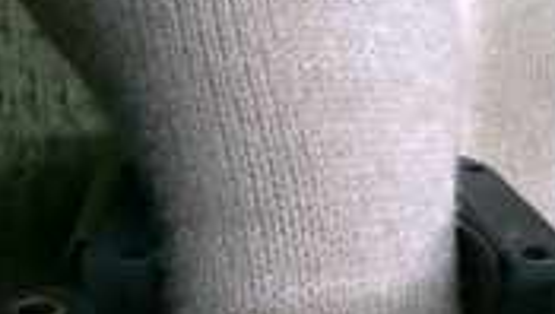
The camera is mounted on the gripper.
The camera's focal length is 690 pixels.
Prompt: Give me the range from the camera to the spot at pixel (537, 287). In inches, please.
Response: Estimated at 3.0 in.

Prompt: Give me the range from the camera to the spot at pixel (299, 103). In inches, please.
Response: Estimated at 3.0 in.

Prompt: Give me the range from the camera to the spot at pixel (103, 252). In inches, please.
Response: Estimated at 3.1 in.

Prompt: Give me the range from the camera to the spot at pixel (461, 217). In inches, please.
Response: Estimated at 3.6 in.

Prompt: Give me the range from the camera to the spot at pixel (398, 87). In inches, please.
Response: Estimated at 3.3 in.

